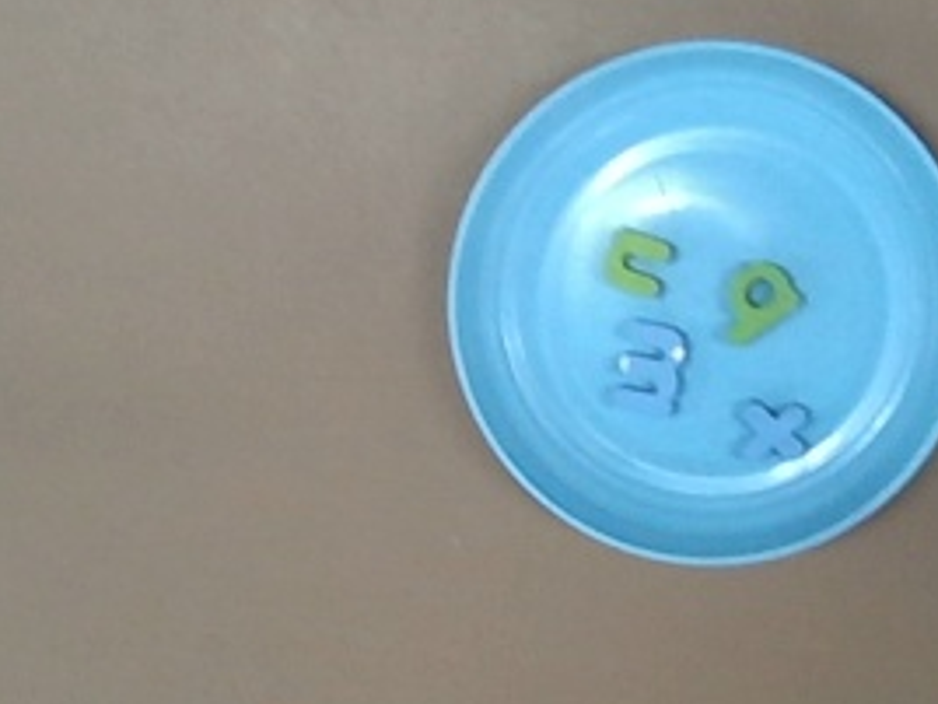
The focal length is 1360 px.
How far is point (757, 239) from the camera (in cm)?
52.8
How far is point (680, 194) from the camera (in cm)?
53.0
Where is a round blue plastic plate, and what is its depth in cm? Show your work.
Position in the image: (715, 260)
Edges: (712, 43), (712, 562)
Span in the image = 562 - 43 = 519 px
Physical span ~ 19.8 cm
Depth = focal length * physical span / span in the image = 1360 * 19.8 / 519 = 51.9 cm
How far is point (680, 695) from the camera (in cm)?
57.1
